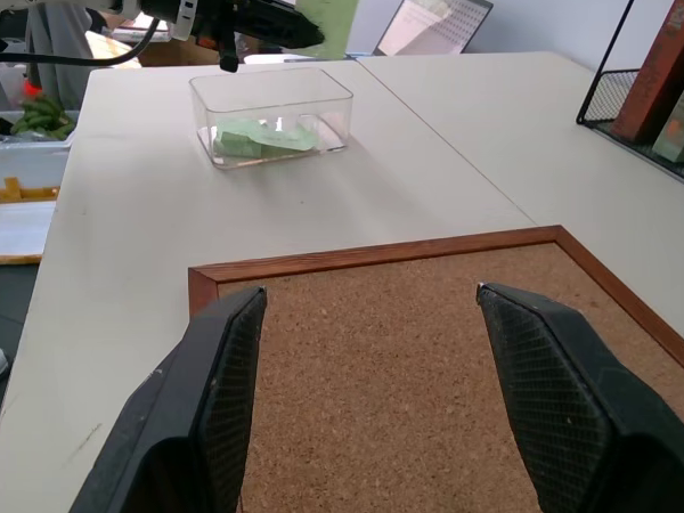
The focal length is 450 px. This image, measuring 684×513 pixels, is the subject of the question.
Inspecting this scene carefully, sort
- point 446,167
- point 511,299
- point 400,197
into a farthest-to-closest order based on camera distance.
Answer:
point 446,167 → point 400,197 → point 511,299

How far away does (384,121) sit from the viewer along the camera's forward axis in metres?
0.546

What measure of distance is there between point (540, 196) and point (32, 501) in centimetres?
43.3

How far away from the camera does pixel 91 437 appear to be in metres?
0.218

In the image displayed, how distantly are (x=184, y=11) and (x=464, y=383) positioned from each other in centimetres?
32.3

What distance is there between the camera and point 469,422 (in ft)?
0.742

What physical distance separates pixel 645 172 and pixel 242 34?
43.6cm

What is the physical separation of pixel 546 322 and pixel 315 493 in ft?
0.513

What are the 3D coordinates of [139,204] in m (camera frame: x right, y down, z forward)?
(-0.176, -0.045, 0.383)

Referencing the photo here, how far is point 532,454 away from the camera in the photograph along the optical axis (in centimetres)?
7.9

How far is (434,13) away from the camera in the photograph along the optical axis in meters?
1.028

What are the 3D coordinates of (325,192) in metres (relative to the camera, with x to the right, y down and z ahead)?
(-0.015, -0.059, 0.411)

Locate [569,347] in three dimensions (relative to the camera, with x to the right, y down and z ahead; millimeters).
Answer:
(35, 14, 70)

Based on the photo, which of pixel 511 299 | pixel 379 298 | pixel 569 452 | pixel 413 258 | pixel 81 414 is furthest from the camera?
pixel 413 258

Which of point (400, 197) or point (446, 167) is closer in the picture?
point (400, 197)

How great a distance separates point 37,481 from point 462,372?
217 mm

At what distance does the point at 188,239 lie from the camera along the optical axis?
34.7cm

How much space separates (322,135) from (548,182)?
0.784 ft

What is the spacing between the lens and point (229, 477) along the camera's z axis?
0.227ft

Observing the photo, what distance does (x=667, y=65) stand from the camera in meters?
0.485

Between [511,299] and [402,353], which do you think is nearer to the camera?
[511,299]

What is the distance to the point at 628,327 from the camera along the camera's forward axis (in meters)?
0.289
